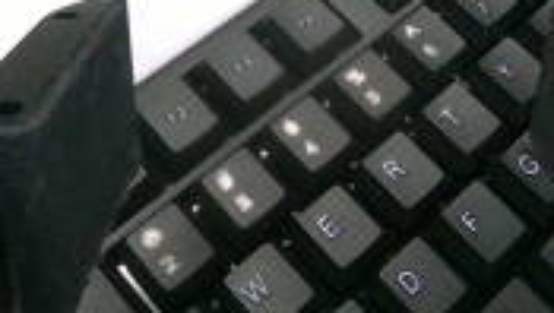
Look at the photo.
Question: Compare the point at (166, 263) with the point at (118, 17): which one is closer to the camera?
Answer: the point at (118, 17)

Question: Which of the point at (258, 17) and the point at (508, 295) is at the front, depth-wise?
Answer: the point at (508, 295)

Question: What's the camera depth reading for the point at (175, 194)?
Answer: around 5.7 inches

